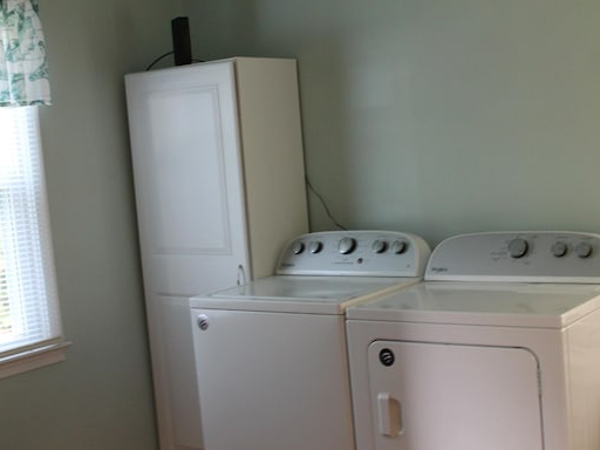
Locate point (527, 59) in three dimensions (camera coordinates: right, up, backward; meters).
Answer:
(0.75, 0.54, -2.77)

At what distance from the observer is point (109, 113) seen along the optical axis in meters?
3.40

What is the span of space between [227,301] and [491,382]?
920 millimetres

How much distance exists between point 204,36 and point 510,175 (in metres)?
1.49

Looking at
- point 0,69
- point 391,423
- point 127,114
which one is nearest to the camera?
point 391,423

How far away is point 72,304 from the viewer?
3228mm

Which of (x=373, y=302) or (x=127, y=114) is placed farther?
(x=127, y=114)

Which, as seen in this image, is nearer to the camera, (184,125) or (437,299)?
(437,299)

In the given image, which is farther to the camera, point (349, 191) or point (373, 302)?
point (349, 191)

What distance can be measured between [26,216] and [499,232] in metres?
1.68

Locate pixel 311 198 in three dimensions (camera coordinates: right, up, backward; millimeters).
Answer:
(45, 105, -3381)

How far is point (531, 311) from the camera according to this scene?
7.23 feet

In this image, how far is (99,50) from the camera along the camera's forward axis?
3348mm

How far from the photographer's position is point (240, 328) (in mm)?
2697

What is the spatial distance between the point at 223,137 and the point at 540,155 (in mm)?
1137

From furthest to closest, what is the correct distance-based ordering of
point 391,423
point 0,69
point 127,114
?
point 127,114 → point 0,69 → point 391,423

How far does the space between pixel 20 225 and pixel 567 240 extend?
1.90 metres

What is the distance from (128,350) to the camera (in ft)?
11.3

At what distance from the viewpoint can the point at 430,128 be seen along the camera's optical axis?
3.01 meters

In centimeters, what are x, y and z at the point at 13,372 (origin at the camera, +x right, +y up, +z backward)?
(-102, -52, -302)

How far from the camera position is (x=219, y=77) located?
311 centimetres

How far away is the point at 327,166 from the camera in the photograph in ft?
10.9

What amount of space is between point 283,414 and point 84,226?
3.86 feet
